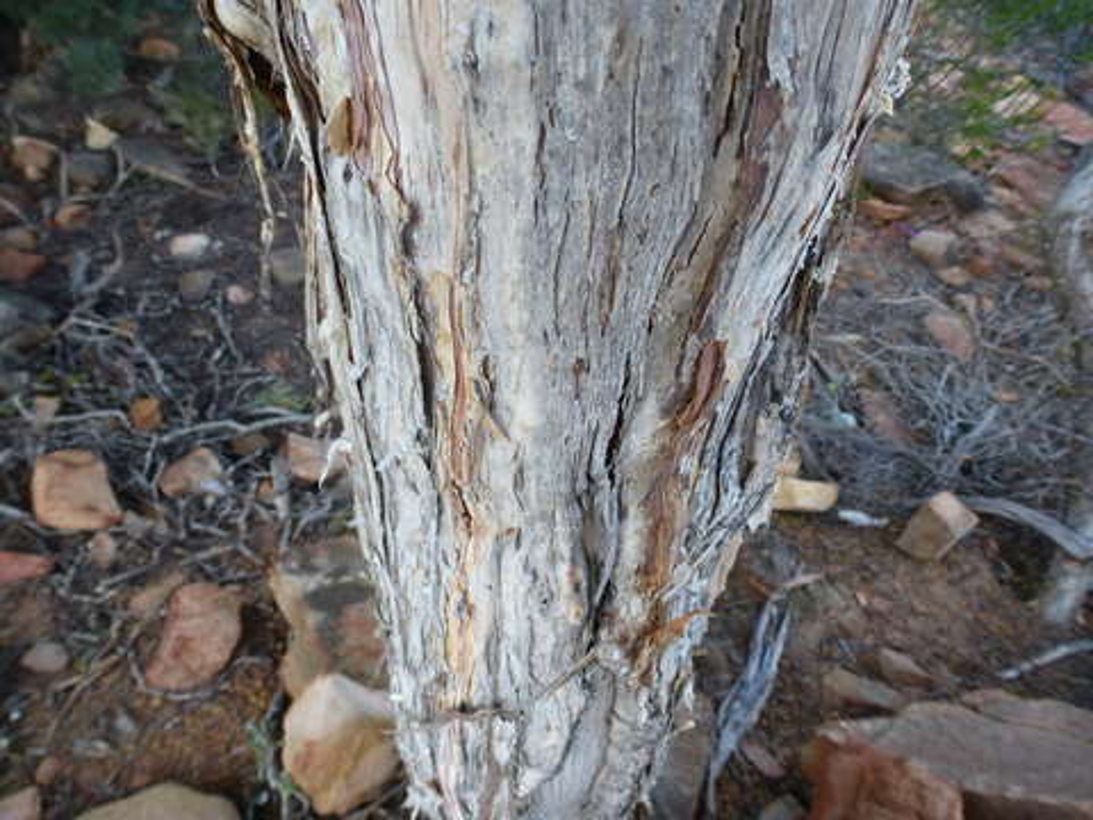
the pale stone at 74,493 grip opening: 4.3 inches.
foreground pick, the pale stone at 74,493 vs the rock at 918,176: The pale stone.
